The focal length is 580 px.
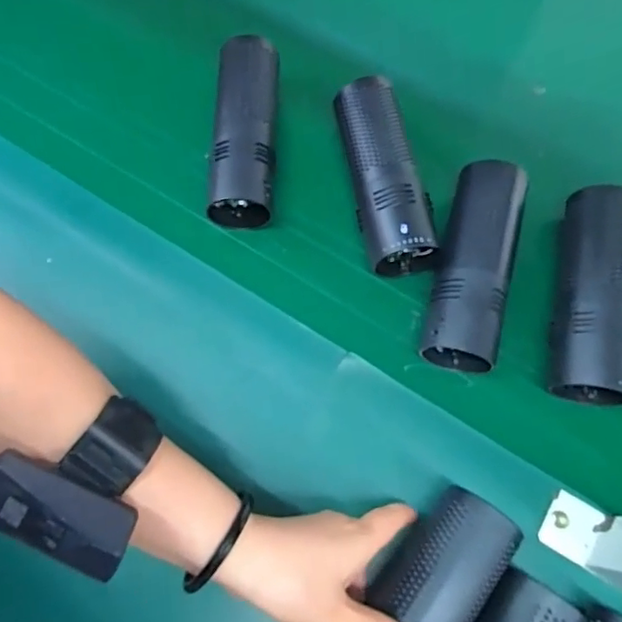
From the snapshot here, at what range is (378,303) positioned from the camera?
1.617 ft

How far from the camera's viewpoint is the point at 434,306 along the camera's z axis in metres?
0.443

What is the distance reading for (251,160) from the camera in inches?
18.20

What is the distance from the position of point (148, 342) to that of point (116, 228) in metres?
0.109

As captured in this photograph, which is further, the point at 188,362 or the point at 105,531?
the point at 188,362

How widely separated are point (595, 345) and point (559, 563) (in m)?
0.152

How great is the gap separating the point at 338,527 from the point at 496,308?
0.197 m

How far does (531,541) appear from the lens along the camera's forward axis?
16.62 inches

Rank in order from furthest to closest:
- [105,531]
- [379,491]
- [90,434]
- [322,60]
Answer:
[322,60], [379,491], [90,434], [105,531]

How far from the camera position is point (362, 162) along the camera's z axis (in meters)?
0.470

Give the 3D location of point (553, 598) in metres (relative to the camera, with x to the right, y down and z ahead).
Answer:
(0.145, 0.174, 0.366)

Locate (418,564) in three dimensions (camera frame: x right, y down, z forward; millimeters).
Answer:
(65, 159, 372)

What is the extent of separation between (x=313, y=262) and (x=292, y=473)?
0.575ft

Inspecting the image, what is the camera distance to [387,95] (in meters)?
0.486

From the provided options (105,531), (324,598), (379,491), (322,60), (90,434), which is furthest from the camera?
(322,60)

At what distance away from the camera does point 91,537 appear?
24.8 cm

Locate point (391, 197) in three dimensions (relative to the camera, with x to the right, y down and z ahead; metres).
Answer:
(0.060, -0.087, 0.452)

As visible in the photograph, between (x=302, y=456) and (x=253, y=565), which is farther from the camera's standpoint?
(x=302, y=456)

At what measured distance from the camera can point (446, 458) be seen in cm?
43.2

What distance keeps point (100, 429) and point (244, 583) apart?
112mm

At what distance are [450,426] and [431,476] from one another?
4.0cm

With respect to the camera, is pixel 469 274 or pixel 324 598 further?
pixel 469 274

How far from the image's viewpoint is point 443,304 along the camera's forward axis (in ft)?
1.437
